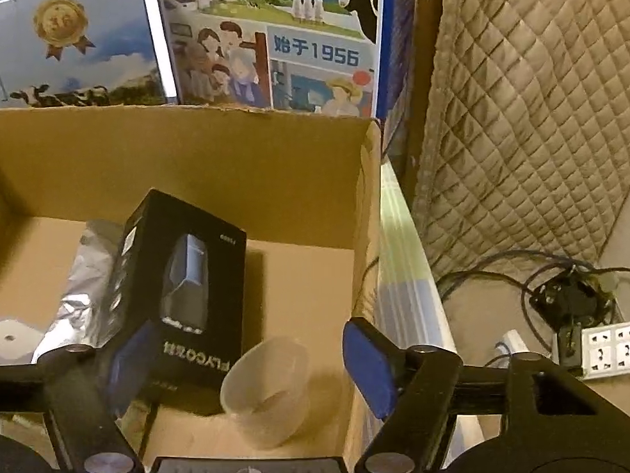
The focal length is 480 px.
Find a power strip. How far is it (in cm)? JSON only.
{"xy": [614, 348], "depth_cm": 51.0}
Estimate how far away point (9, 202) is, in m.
0.420
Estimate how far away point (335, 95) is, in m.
0.404
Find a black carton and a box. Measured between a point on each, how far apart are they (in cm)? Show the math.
Black carton: pixel (173, 296), depth ≈ 28.3 cm
Box: pixel (56, 33), depth ≈ 36.1 cm
Difference in the image plane ≈ 23.3 cm
Depth difference = 36.1 - 28.3 = 7.8 cm
Total distance = √(difference in the image plane² + depth difference²) = √(23.3² + 7.8²) = 24.6 cm
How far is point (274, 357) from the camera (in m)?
0.252
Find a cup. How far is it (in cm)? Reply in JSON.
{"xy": [262, 395], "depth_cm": 25.1}
